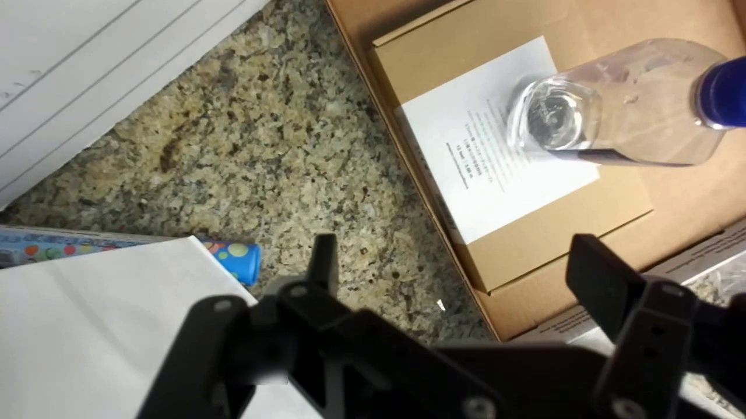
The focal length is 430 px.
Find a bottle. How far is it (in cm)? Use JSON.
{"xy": [643, 108], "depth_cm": 23.3}
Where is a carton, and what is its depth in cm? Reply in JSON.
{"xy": [697, 194], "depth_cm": 39.7}
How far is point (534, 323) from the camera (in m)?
0.408
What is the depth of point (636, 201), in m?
0.367
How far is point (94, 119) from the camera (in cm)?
31.7
